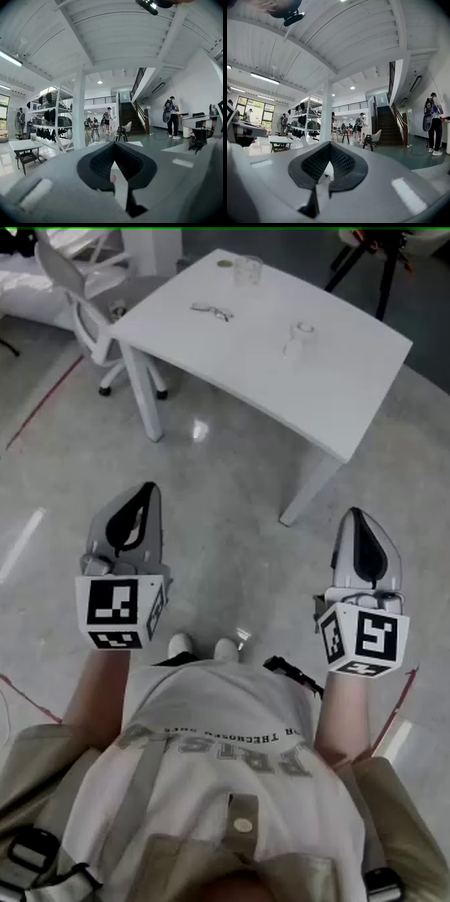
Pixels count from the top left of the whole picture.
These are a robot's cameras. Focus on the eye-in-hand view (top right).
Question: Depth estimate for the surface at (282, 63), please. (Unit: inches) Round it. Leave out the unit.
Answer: 50

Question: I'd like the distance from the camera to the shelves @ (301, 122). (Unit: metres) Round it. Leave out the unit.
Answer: 1.52

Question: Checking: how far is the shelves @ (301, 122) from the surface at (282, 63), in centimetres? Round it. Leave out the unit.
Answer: 194

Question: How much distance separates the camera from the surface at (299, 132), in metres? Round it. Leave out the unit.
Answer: 1.56

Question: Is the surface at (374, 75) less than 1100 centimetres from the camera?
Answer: yes

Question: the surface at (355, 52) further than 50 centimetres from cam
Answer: yes

